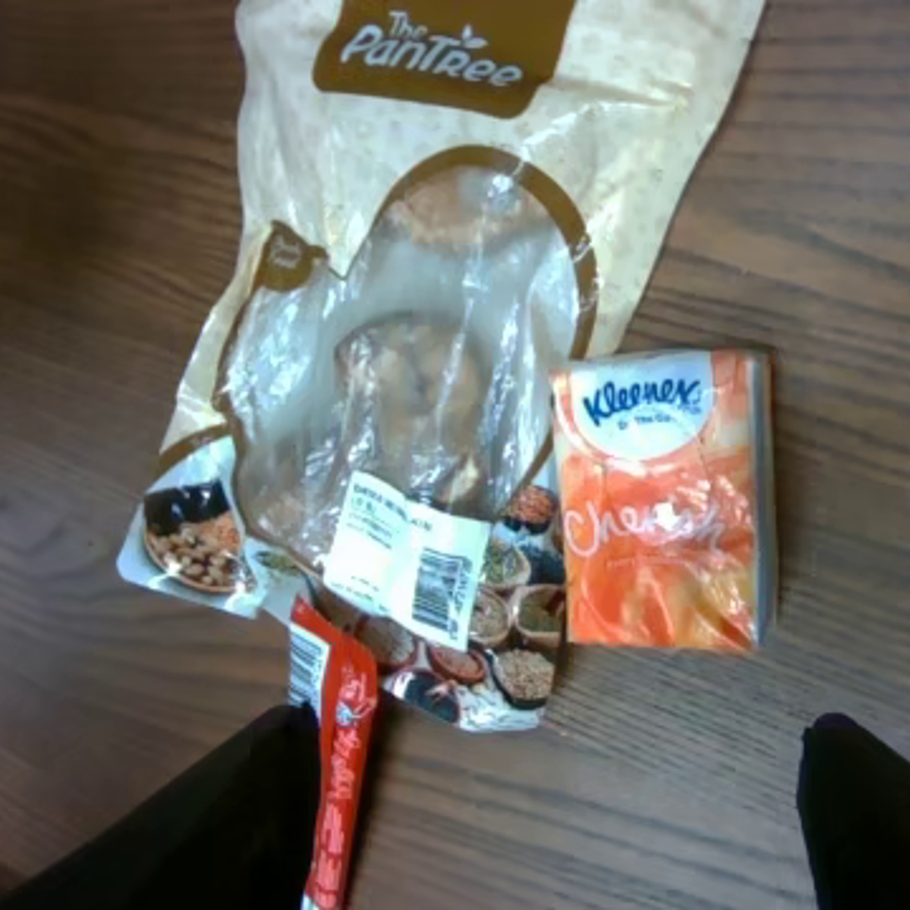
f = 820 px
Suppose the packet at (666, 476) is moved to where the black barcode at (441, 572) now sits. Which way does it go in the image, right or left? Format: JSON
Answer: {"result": "left"}
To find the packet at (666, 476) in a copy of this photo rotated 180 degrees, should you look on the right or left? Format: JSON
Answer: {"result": "left"}
